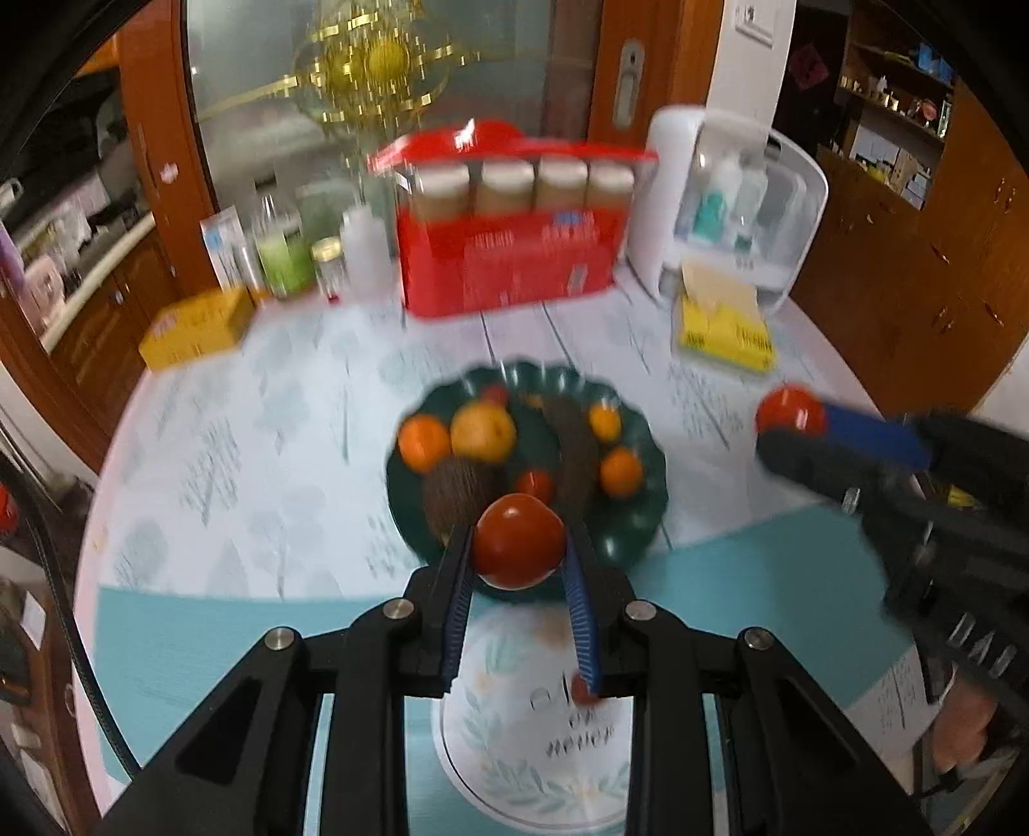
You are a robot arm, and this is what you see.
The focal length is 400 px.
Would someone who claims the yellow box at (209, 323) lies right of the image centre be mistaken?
Yes.
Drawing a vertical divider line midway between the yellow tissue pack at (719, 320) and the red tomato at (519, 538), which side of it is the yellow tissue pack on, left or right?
Right.
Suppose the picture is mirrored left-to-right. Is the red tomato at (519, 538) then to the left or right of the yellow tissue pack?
Right.
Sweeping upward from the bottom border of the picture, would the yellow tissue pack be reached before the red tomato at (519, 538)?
No.
